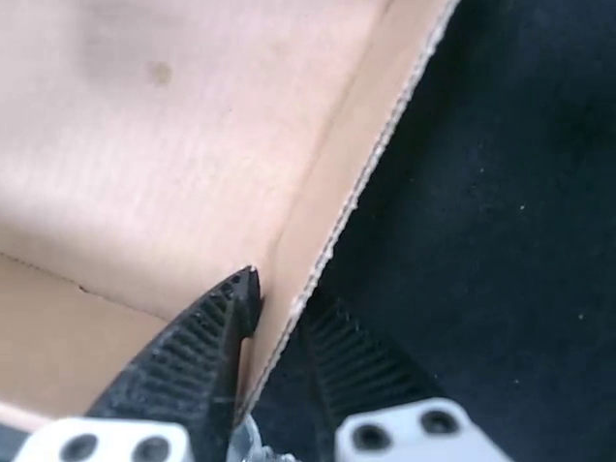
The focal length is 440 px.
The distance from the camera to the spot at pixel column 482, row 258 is 14.6 cm.
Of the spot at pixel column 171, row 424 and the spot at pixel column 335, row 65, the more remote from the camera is the spot at pixel column 335, row 65.
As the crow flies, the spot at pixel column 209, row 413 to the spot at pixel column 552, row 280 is 12.0 cm.
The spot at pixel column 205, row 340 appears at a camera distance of 10.3 cm.
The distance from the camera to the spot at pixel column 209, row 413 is 8.5 cm.
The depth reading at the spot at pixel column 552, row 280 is 14.8 cm.
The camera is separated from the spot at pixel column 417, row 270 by 14.6 cm.
